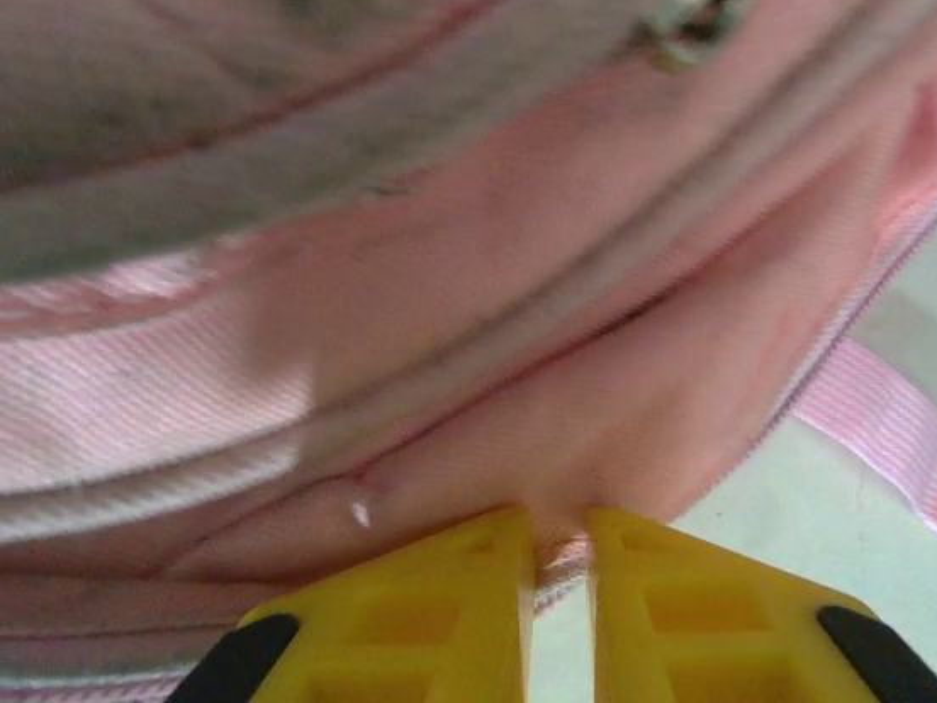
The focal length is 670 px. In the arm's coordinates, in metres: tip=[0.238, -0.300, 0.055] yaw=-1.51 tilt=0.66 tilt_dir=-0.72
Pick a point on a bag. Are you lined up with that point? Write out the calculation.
Bag: at (425, 209)
Spot straight below the gripper: (555, 542)
Offset right in the image: about -0.022 m
Offset up in the image: about 0.044 m
Image right, in the arm's axes = (cos(yaw), sin(yaw)) = (cos(-1.51), sin(-1.51)) = (0.061, -0.998)
Image up, in the arm's axes = (-sin(yaw), cos(yaw)) = (0.998, 0.061)
Move = offset right * image right + offset up * image up = -0.022 * (0.061, -0.998) + 0.044 * (0.998, 0.061) = (0.043, 0.025) m
New position = tip + move = (0.238, -0.300) + (0.043, 0.025) = (0.281, -0.275) m
Distance to move = sqrt(0.043^2 + 0.025^2) = 0.050 m
Lined up (within 0.02 m)? 0.050 >= 0.02, so no
